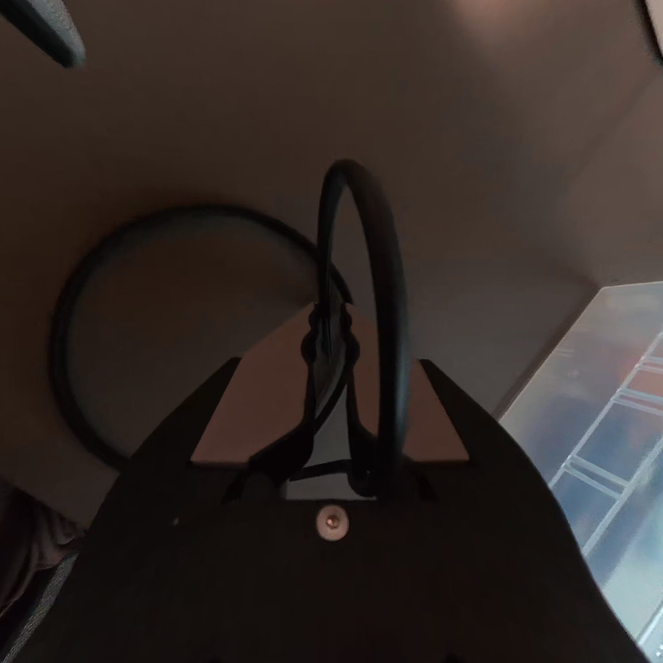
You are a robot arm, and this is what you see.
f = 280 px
<question>How far from the camera would you say pixel (451,253) is?</question>
<answer>0.173 metres.</answer>
<question>Estimate the distance from the camera to pixel (7,517).</question>
<answer>0.225 metres.</answer>
<question>Say the depth of pixel (192,148).</question>
<answer>0.130 metres.</answer>
<question>In this image, which is closer: pixel (143,146) or pixel (121,579)?</question>
<answer>Pixel (121,579).</answer>
<question>If I'm looking through this camera, how far away is pixel (3,55)?</question>
<answer>0.109 metres.</answer>
<question>In this picture, how far from the camera is pixel (112,443)?</question>
<answer>0.137 metres.</answer>
<question>I need the actual distance from pixel (3,55) to pixel (143,146), not the on-screen one.</question>
<answer>0.053 metres.</answer>
